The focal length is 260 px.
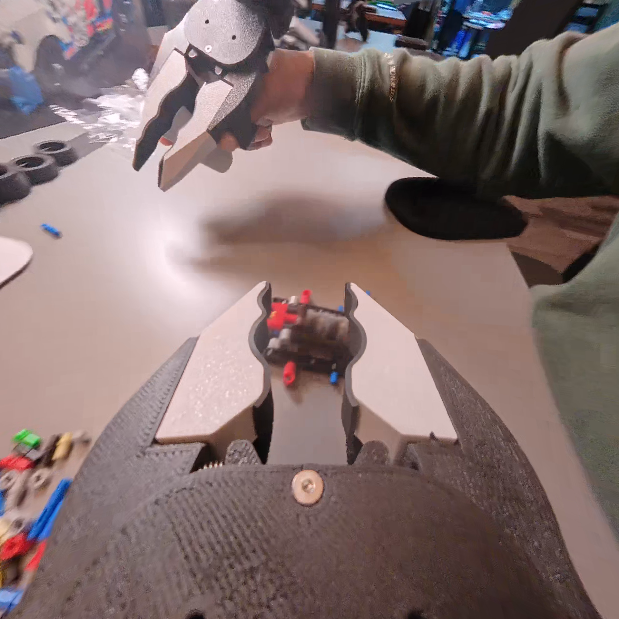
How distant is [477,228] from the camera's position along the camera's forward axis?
32.0cm

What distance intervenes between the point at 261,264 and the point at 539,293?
0.922 feet

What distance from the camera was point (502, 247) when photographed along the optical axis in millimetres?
324

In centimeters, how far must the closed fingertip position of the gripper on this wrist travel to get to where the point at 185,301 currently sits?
12.7

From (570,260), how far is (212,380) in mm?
2167

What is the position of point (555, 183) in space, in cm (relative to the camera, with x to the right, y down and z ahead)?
(27.7, -14.3, 29.3)

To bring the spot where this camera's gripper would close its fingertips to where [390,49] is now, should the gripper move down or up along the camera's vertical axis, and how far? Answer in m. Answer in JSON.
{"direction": "up", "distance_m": 0.905}

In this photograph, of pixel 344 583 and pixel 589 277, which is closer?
pixel 344 583

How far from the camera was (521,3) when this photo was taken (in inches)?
31.15

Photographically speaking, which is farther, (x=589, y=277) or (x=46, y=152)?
(x=46, y=152)

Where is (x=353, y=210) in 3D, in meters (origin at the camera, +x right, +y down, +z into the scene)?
(0.058, -0.130, 0.341)

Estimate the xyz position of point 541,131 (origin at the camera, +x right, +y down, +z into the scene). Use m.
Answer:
(0.237, -0.181, 0.265)

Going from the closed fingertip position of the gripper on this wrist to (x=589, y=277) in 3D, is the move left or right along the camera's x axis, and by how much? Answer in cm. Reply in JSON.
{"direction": "right", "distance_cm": 22.3}

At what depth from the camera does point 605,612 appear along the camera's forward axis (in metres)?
0.131

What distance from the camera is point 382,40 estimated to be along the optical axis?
3.387 feet

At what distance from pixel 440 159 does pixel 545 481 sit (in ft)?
1.051

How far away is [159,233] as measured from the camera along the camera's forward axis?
0.271 meters

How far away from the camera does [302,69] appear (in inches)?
9.88

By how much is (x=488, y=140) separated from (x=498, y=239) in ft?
0.383

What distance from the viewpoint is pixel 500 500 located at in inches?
2.05

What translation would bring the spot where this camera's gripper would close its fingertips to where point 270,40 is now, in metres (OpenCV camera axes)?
(-0.031, -0.199, 0.054)

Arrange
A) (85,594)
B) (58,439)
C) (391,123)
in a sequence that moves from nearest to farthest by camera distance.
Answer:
(85,594), (58,439), (391,123)

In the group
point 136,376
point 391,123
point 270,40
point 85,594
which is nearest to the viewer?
point 85,594

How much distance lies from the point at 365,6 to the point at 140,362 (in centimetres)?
133.7

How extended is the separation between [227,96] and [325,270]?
0.166 metres

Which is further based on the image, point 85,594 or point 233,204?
point 233,204

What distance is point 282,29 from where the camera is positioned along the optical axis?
0.729 feet
